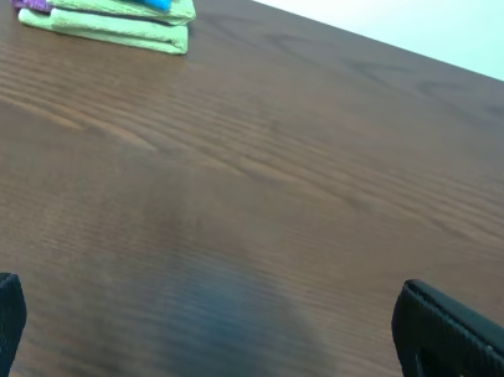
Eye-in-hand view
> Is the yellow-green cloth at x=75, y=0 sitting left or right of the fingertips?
That's left.
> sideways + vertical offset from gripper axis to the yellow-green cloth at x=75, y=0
It's 12.2 centimetres left and 3.7 centimetres up.
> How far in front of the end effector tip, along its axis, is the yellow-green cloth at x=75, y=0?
Still 32.4 centimetres.
